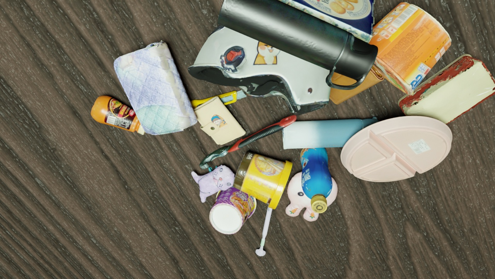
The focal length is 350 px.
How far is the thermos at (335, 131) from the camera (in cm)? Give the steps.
Edges: (287, 126), (377, 121)
Physical size parallel to the image plane ≈ 20.3 cm
Apparent size = √((377 − 287)² + (126 − 121)²) = 90 px
Distance = focal length × physical size / apparent size = 350 × 20.3 / 90 = 78.9 cm
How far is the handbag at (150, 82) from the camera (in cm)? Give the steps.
Edges: (138, 49), (172, 132)
Physical size parallel to the image plane ≈ 19.9 cm
Apparent size = √((172 − 138)² + (132 − 49)²) = 90 px
Distance = focal length × physical size / apparent size = 350 × 19.9 / 90 = 77.4 cm
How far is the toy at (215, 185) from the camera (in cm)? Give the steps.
Edges: (199, 187), (234, 174)
Physical size parallel to the image plane ≈ 9.5 cm
Apparent size = √((234 − 199)² + (187 − 174)²) = 37 px
Distance = focal length × physical size / apparent size = 350 × 9.5 / 37 = 89.9 cm
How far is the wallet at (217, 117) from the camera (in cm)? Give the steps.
Edges: (202, 103), (232, 141)
Physical size parallel to the image plane ≈ 11.2 cm
Apparent size = √((232 − 202)² + (141 − 103)²) = 48 px
Distance = focal length × physical size / apparent size = 350 × 11.2 / 48 = 81.7 cm
